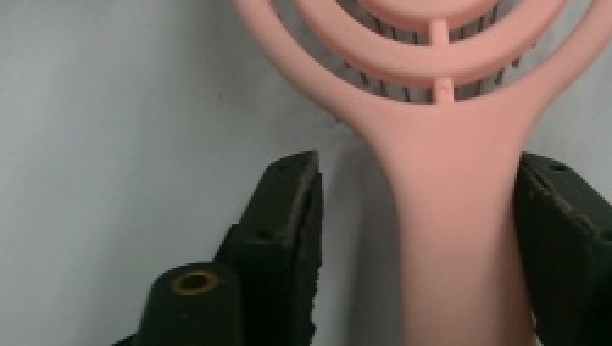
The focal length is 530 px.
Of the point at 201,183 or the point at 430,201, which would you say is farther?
the point at 201,183

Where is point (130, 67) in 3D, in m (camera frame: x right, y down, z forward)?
(-0.041, -0.025, 0.131)

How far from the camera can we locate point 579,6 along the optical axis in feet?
0.38

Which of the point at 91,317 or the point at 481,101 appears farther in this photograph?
the point at 91,317

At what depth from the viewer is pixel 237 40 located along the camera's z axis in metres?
0.13

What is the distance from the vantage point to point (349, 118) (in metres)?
0.08

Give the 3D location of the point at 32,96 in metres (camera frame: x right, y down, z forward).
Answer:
(-0.064, -0.018, 0.134)

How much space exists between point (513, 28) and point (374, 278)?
60 millimetres

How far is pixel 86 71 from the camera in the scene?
132 mm

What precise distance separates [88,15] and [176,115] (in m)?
0.03

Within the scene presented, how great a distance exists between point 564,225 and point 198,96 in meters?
0.09

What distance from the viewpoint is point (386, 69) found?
0.09 m

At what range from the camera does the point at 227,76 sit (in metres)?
0.13

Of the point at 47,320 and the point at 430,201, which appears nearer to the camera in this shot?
the point at 430,201

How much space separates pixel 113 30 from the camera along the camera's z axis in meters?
0.13

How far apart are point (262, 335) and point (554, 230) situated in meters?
0.04

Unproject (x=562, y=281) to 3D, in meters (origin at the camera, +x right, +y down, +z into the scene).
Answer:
(0.035, 0.015, 0.068)

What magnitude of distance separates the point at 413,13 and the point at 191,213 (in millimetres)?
66

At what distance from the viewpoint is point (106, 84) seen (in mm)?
131

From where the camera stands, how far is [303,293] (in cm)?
8.0

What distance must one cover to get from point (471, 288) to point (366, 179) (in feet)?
0.15
